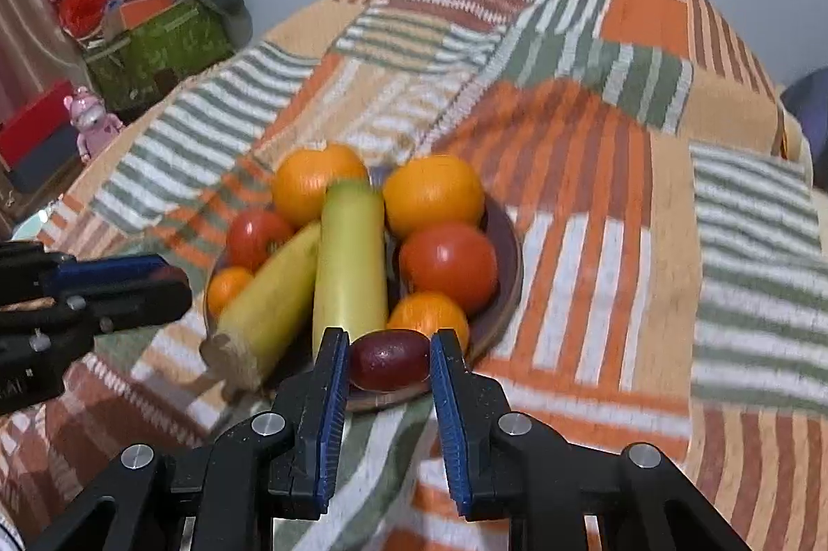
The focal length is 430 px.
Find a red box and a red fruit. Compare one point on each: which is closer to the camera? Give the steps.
Red box: pixel (35, 122), depth ≈ 77.1 cm
Red fruit: pixel (256, 232), depth ≈ 24.8 cm
Compare the depths: 24.8 < 77.1
Closer to the camera: red fruit
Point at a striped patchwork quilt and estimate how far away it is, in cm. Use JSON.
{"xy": [697, 313], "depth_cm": 19.0}
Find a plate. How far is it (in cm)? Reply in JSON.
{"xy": [488, 323], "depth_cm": 20.5}
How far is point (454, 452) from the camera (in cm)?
7.6
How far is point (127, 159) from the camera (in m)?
0.393
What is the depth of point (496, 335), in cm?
21.1
